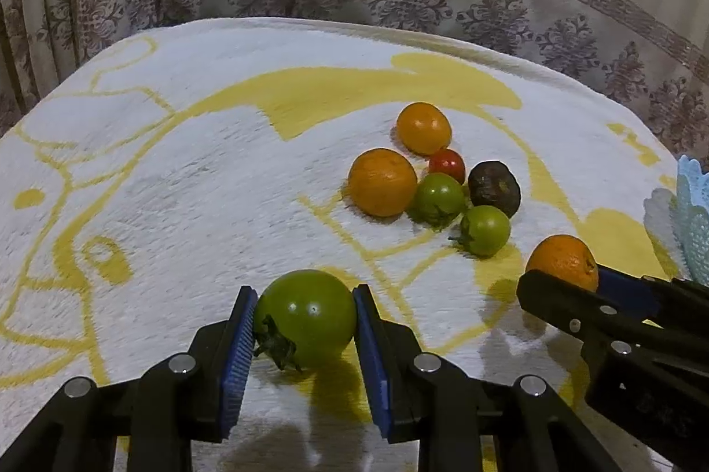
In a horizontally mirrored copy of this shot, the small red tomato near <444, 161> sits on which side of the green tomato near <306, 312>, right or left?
left
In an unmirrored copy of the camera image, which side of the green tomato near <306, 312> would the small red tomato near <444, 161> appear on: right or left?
right
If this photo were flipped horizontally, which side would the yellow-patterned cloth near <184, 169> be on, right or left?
right
